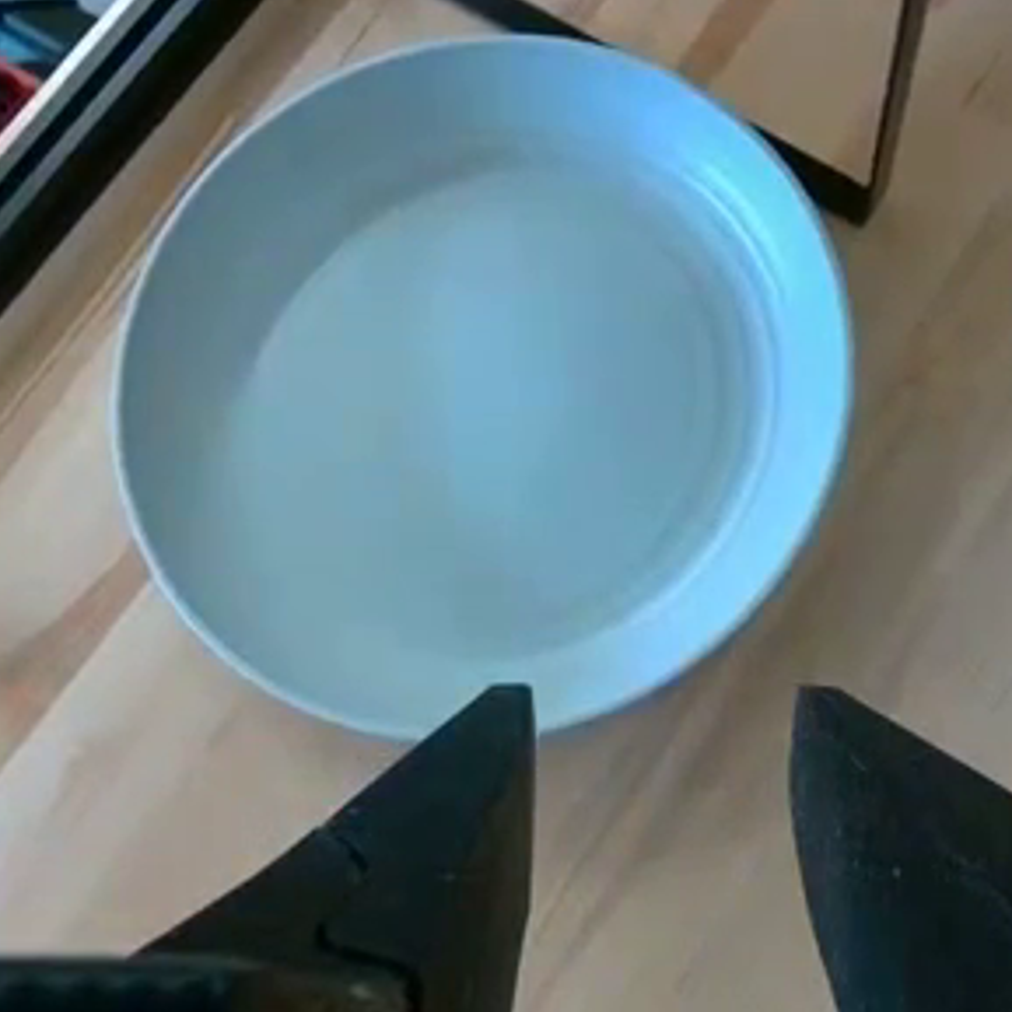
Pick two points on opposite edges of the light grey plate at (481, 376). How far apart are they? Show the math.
Actual size ≈ 19.7 cm
Edges: (109, 414), (853, 357)
Size in the image = √((853 - 109)² + (414 - 357)²) = 746 px
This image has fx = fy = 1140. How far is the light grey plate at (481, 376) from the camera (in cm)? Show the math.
Depth = focal length · actual size / size in the image = 1140 · 19.7 / 746 = 30.1 cm
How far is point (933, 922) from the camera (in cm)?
7.4
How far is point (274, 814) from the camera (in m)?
0.30
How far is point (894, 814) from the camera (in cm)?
7.9
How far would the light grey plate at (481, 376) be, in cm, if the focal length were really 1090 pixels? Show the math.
Depth = focal length · actual size / size in the image = 1090 · 19.7 / 746 = 28.8 cm
